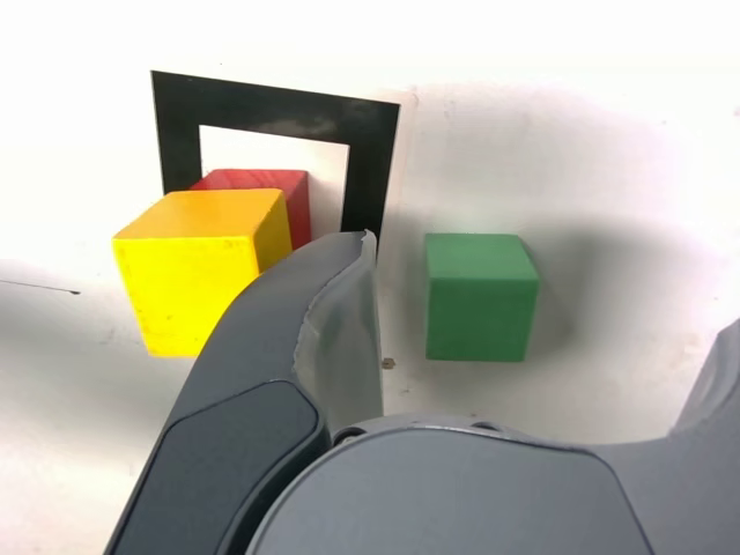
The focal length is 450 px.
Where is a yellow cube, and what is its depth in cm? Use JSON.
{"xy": [189, 254], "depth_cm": 12.0}
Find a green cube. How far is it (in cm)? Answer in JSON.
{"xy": [483, 280], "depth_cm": 16.4}
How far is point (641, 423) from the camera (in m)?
0.246
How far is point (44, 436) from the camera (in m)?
0.286
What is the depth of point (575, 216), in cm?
19.0
